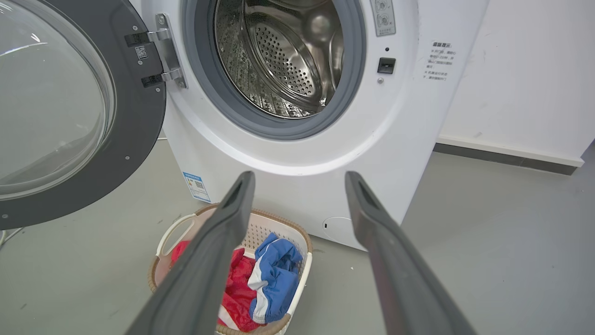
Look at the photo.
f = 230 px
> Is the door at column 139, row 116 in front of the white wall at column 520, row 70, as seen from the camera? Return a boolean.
True
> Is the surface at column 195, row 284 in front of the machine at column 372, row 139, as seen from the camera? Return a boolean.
True
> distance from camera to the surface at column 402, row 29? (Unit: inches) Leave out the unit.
11.8
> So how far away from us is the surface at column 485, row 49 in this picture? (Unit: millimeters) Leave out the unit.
701
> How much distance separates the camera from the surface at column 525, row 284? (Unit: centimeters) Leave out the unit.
53.6
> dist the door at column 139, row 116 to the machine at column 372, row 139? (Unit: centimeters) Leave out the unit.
44.0
